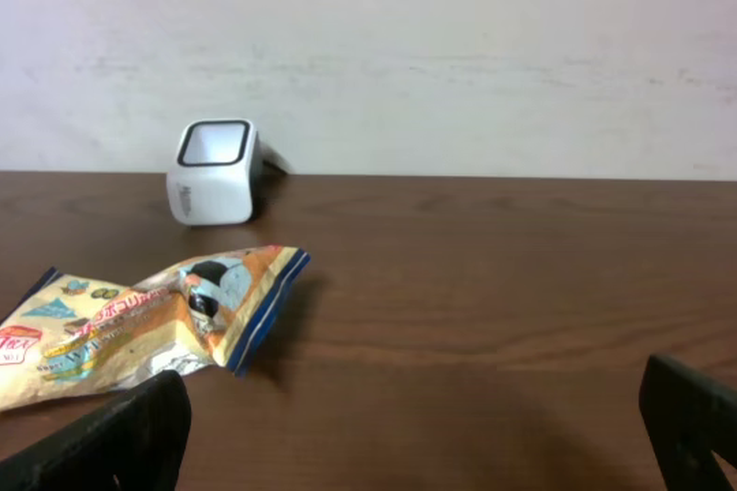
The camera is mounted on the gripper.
Does hugging the right side of the frame give less or more clearance from the printed snack pouch than hugging the left side? Return JSON.
Answer: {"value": "more"}
To place a caption next to the white barcode scanner inside the gap between the white barcode scanner and the gripper, should it sit to the left or right of the white barcode scanner? Return JSON.
Answer: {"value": "right"}
If the photo is rotated 90 degrees clockwise, which ends up farther left: the white barcode scanner or the printed snack pouch? Return JSON.
Answer: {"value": "the printed snack pouch"}
If the gripper is at the image centre, which way, left or right, must it move in the image to get away from the white barcode scanner? Return JSON.
Answer: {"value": "right"}
Reading the picture as a north-up map, is the printed snack pouch further south than the white barcode scanner? Return JSON.
Answer: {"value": "yes"}
Would the printed snack pouch be cut away before the middle if you cropped the photo bit by bit from its left side? Return JSON.
Answer: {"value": "yes"}
